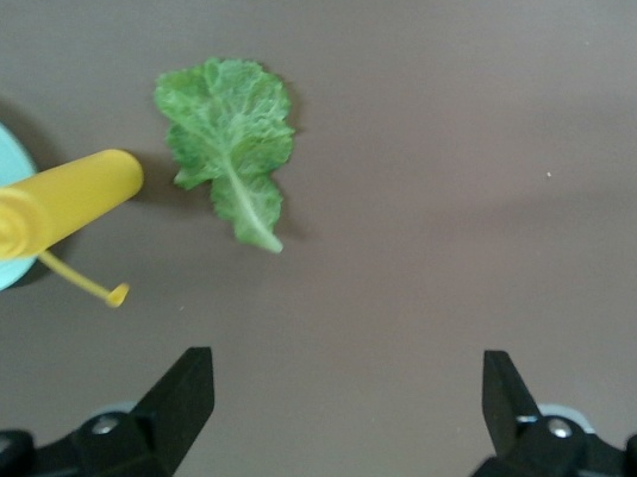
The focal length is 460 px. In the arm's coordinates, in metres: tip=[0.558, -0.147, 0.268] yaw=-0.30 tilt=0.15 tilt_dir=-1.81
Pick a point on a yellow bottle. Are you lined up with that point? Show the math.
Yellow bottle: at (48, 206)
Going straight down, the gripper lands at: (365, 180)
Error right in the image: about -0.199 m
Error up in the image: about 0.017 m (measured parallel to the ground, though from here the point appears below the landing spot)
Image right, in the arm's axes = (cos(yaw), sin(yaw)) = (cos(-0.30), sin(-0.30)) = (0.955, -0.296)
Image up, in the arm's axes = (-sin(yaw), cos(yaw)) = (0.296, 0.955)
Move = error right * image right + error up * image up = -0.199 * (0.955, -0.296) + 0.017 * (0.296, 0.955) = (-0.185, 0.075) m
Target = tip + move = (0.558, -0.147) + (-0.185, 0.075) = (0.373, -0.072) m
Length of the move = sqrt((-0.185)^2 + 0.075^2) = 0.200 m
Lined up (within 0.02 m)? 0.200 >= 0.02, so no
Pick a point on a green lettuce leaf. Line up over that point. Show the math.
Green lettuce leaf: at (225, 107)
Going straight down, the gripper lands at: (365, 180)
Error right in the image: about -0.116 m
Error up in the image: about 0.069 m
Image right, in the arm's axes = (cos(yaw), sin(yaw)) = (cos(-0.30), sin(-0.30)) = (0.955, -0.296)
Image up, in the arm's axes = (-sin(yaw), cos(yaw)) = (0.296, 0.955)
Move = error right * image right + error up * image up = -0.116 * (0.955, -0.296) + 0.069 * (0.296, 0.955) = (-0.090, 0.100) m
Target = tip + move = (0.558, -0.147) + (-0.090, 0.100) = (0.468, -0.047) m
Length of the move = sqrt((-0.090)^2 + 0.100^2) = 0.135 m
Lined up to begin with (within 0.02 m)? 0.135 >= 0.02, so no
